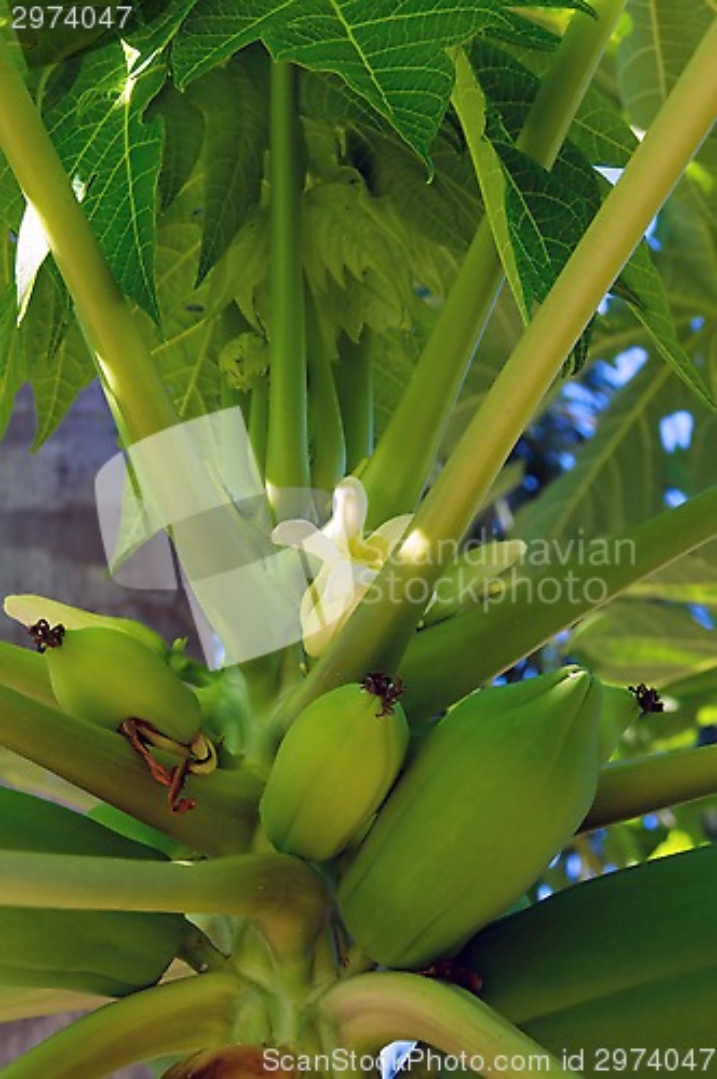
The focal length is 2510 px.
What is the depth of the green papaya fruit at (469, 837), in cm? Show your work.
Edge pixels: (591, 676), (363, 955)
Real span ≈ 13.1 cm
Span in pixels = √((591 − 363)² + (955 − 676)²) = 360 px
Depth = focal length × real span / span in pixels = 2510 × 13.1 / 360 = 91.3 cm
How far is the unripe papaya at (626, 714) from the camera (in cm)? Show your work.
Edge pixels: (603, 683), (603, 764)
Real span ≈ 3.2 cm
Span in pixels = 764 − 683 = 81 px
Depth = focal length × real span / span in pixels = 2510 × 3.2 / 81 = 99.2 cm
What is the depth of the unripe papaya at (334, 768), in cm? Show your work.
Edge pixels: (388, 677), (283, 853)
Real span ≈ 7.6 cm
Span in pixels = √((388 − 283)² + (853 − 677)²) = 205 px
Depth = focal length × real span / span in pixels = 2510 × 7.6 / 205 = 93.1 cm
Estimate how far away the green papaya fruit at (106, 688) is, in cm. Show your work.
Edge pixels: (32, 626), (201, 731)
Real span ≈ 7.5 cm
Span in pixels = √((201 − 32)² + (731 − 626)²) = 199 px
Depth = focal length × real span / span in pixels = 2510 × 7.5 / 199 = 94.6 cm
